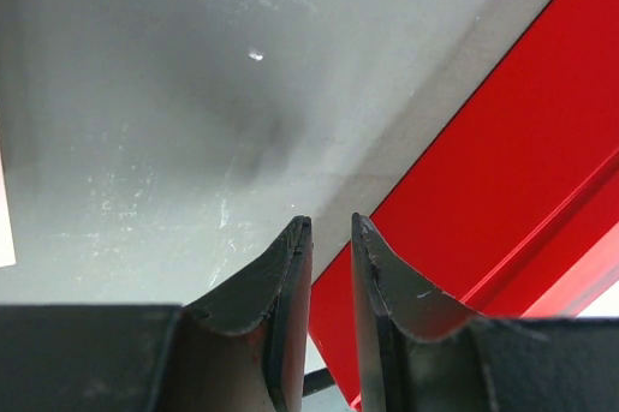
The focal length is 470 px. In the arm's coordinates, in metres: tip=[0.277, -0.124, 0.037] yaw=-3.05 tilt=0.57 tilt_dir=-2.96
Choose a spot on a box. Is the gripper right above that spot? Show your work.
Box: pixel (561, 118)
Where the gripper would land: (291, 176)
Offset right in the image: about 0.088 m
Offset up in the image: about 0.013 m
Image right, in the arm's axes = (cos(yaw), sin(yaw)) = (cos(-3.05), sin(-3.05)) = (-0.996, -0.091)
Image up, in the arm's axes = (-sin(yaw), cos(yaw)) = (0.091, -0.996)
Move = offset right * image right + offset up * image up = 0.088 * (-0.996, -0.091) + 0.013 * (0.091, -0.996) = (-0.086, -0.021) m
Target = tip + move = (0.277, -0.124) + (-0.086, -0.021) = (0.191, -0.145) m
Length of the move = sqrt((-0.086)^2 + (-0.021)^2) = 0.089 m
Lined up (within 0.02 m)? 0.089 >= 0.02, so no
